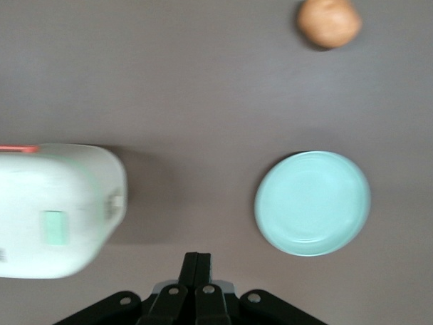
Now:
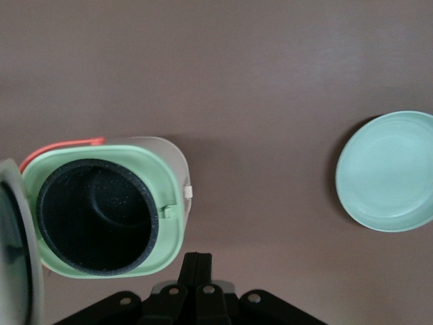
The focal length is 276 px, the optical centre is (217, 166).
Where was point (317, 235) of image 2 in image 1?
[240, 252]
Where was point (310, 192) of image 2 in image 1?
[236, 212]
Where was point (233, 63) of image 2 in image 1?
[177, 88]
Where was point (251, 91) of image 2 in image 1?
[190, 115]
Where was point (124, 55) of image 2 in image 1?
[77, 67]
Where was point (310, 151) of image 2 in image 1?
[239, 175]
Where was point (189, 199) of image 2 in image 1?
[117, 207]
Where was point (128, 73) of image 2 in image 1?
[79, 83]
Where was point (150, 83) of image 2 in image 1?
[99, 96]
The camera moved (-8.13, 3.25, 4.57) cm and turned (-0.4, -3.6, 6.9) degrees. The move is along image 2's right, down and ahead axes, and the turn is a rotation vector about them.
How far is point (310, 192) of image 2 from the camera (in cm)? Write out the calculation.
Same point in image 1: (236, 212)
Lens distortion: small
With the camera's turn undone = (236, 212) rotated by (0.4, 3.6, -6.9) degrees = (259, 207)
Shift in x = 259 - 310 = -51 px
Pixels from centre = 259 - 217 = 42 px
Depth = (focal length * move right - pixels from centre * move ahead) / shift = (276 * (-8.13) - 42 * 4.57) / (-51) = (-2243.88 - 191.94) / (-51) = -2435.82 / (-51) = 47.8 cm
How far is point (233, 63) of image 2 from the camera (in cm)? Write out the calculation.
Same point in image 1: (177, 88)
Lens distortion: small
With the camera's turn undone = (177, 88) rotated by (0.4, 3.6, -6.9) degrees = (185, 91)
Shift in x = 185 - 233 = -48 px
Pixels from centre = 185 - 217 = -32 px
Depth = (focal length * move right - pixels from centre * move ahead) / shift = (276 * (-8.13) - (-32) * 4.57) / (-48) = (-2243.88 - (-146.24)) / (-48) = -2097.64 / (-48) = 43.7 cm
